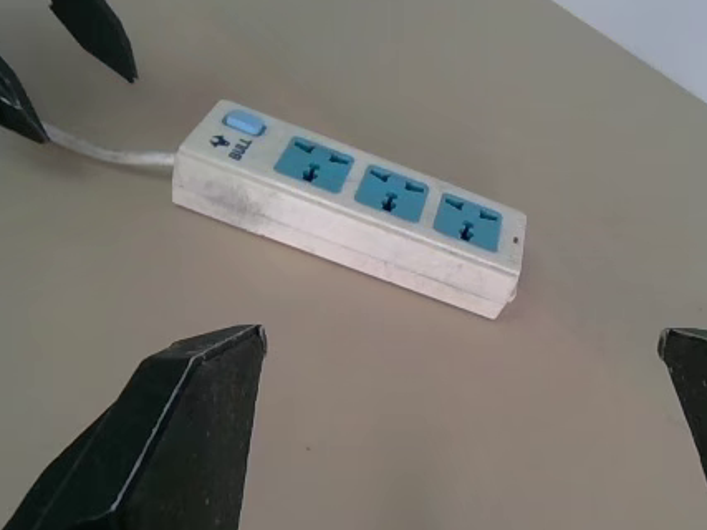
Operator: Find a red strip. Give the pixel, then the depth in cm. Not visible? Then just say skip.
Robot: skip
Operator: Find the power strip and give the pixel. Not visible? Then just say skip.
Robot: column 350, row 209
